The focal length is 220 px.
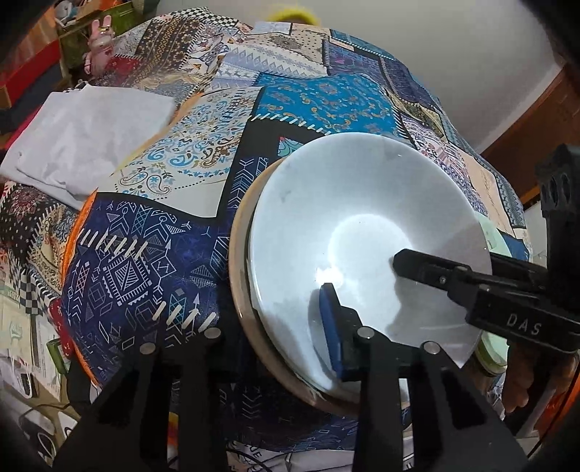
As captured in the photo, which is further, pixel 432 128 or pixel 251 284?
pixel 432 128

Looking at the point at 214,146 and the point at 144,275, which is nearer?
the point at 144,275

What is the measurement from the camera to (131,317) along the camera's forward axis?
10.1 cm

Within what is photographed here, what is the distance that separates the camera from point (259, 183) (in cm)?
10.4

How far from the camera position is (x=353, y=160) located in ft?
0.423

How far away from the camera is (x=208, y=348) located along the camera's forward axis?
0.067m

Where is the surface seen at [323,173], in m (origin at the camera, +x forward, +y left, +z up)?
(0.123, -0.019, 0.035)

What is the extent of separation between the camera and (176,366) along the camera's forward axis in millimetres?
60

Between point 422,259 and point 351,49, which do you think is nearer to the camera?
point 422,259

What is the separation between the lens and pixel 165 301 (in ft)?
0.355

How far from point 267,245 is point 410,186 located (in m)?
0.110

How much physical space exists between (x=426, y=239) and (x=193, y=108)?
1.122ft

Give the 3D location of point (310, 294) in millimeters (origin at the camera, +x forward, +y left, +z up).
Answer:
(117, -11, -32)

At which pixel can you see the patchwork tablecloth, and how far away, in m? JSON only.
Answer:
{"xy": [326, 95], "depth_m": 0.272}

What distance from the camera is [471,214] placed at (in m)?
0.115

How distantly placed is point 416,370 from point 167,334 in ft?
0.401

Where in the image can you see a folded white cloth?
[83,135]

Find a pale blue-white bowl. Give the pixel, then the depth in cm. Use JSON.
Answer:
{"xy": [348, 233], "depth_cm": 14.4}

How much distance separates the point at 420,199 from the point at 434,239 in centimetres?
3.1

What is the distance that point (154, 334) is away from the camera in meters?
0.100

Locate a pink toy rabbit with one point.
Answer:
(99,48)
